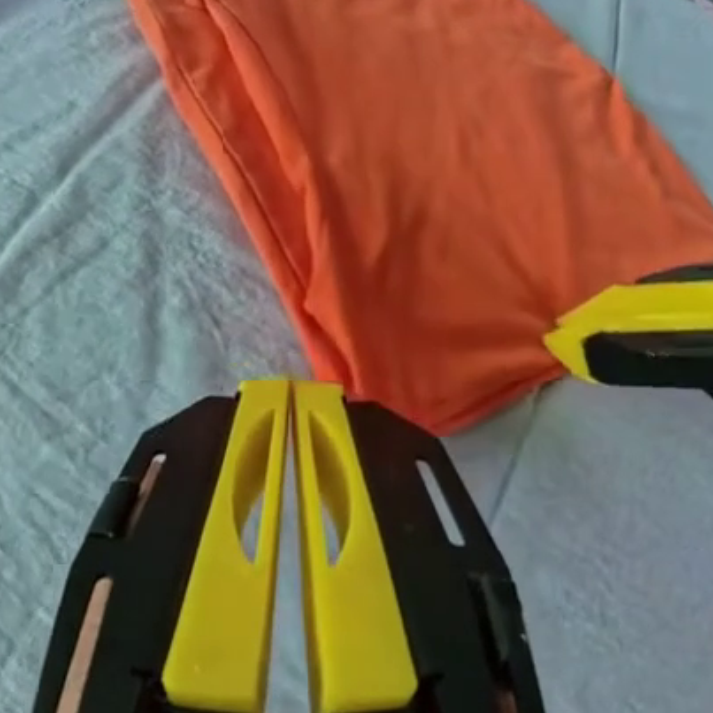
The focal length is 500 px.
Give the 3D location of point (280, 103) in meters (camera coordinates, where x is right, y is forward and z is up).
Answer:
(-0.048, 0.318, 0.174)

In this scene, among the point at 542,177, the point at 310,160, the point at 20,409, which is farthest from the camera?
the point at 542,177

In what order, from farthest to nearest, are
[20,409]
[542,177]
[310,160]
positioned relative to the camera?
[542,177], [310,160], [20,409]

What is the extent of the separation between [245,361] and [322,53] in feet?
0.898

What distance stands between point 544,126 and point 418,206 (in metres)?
0.164

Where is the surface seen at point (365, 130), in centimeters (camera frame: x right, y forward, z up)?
(1.0, 34.5, 16.4)

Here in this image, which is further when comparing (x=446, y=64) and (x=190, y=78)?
(x=446, y=64)

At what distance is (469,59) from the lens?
403 millimetres

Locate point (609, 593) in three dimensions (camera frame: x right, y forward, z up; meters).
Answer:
(0.157, 0.262, -0.138)

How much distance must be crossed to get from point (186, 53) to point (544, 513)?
0.407 m

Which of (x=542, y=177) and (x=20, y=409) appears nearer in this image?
(x=20, y=409)

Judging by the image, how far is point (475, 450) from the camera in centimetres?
28.1

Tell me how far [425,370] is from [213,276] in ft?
0.456

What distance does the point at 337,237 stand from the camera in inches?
10.91

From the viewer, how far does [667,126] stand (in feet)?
1.522

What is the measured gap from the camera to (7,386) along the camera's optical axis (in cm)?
24.5

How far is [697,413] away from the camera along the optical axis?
12.79 inches

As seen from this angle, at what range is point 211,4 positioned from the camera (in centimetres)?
33.7

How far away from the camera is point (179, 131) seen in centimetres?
33.7

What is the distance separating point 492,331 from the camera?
28.9cm

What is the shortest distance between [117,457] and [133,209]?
6.54 inches

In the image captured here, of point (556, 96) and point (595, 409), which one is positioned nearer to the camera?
point (595, 409)

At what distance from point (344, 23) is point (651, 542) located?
469 mm
